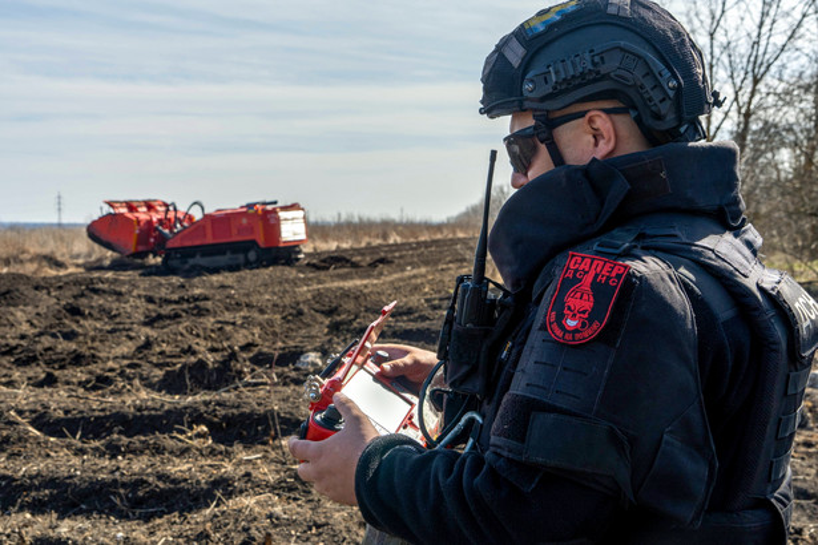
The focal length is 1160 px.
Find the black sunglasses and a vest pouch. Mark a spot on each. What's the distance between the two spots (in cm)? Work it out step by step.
Black sunglasses: at (542, 133), depth ≈ 134.4 cm
Vest pouch: at (468, 359), depth ≈ 132.4 cm
Difference across the image ≈ 27.4 cm
Depth difference = 134.4 − 132.4 = 2.0 cm
Total distance = √(difference across the image² + depth difference²) = √(27.4² + 2.0²) = 27.5 cm
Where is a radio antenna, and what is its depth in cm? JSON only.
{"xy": [484, 226], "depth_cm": 143.0}
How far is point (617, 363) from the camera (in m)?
1.11
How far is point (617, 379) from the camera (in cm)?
110.8
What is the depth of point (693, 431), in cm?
112.3
